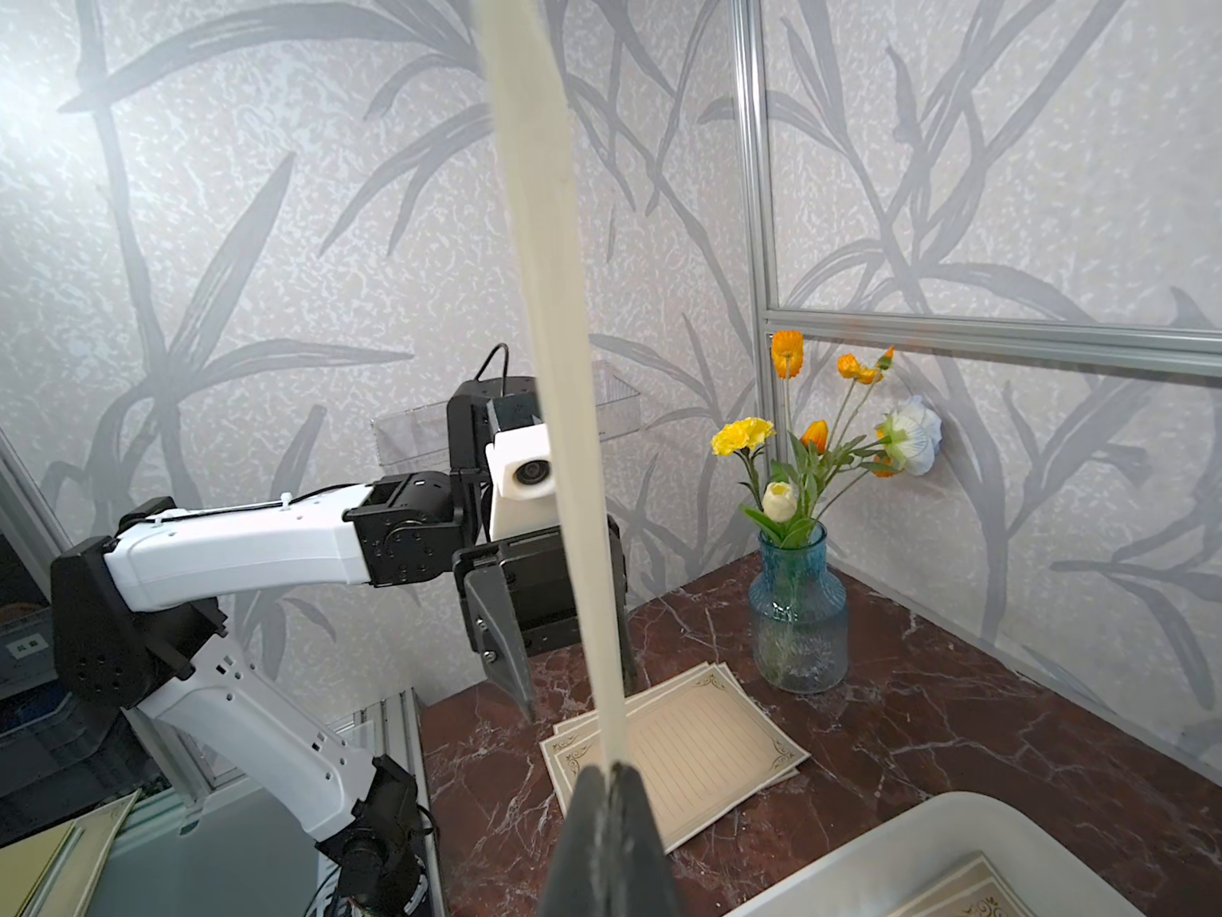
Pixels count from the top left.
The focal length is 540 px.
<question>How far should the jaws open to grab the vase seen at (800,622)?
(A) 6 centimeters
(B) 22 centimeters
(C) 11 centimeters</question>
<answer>(C)</answer>
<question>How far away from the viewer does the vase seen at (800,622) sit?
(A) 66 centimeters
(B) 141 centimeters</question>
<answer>(A)</answer>
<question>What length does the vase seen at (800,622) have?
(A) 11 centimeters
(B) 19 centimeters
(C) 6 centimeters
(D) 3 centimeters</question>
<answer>(B)</answer>
